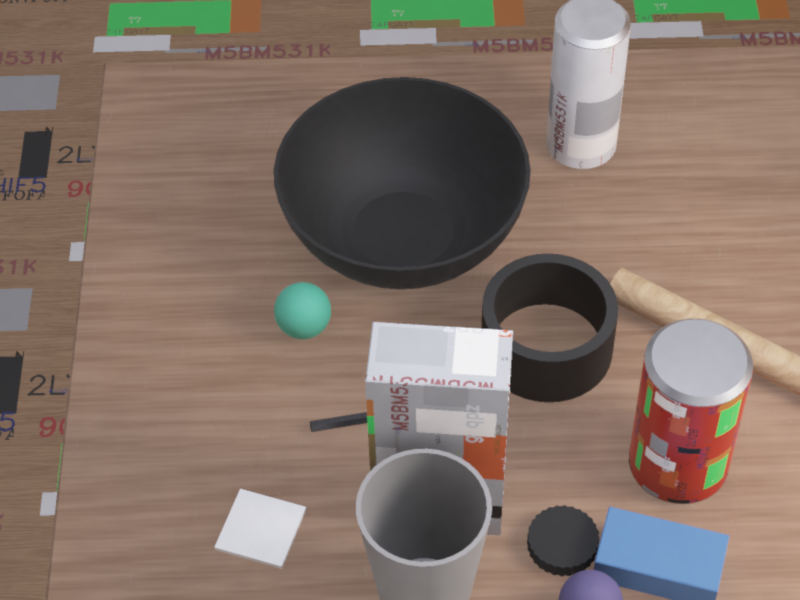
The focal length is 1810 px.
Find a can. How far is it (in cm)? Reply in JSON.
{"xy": [587, 82], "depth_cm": 128.1}
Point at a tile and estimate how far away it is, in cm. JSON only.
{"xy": [260, 528], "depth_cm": 117.1}
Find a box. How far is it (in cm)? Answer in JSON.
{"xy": [661, 556], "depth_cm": 113.1}
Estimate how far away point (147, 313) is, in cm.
128.3
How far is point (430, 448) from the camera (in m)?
1.09
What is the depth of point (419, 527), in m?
1.13
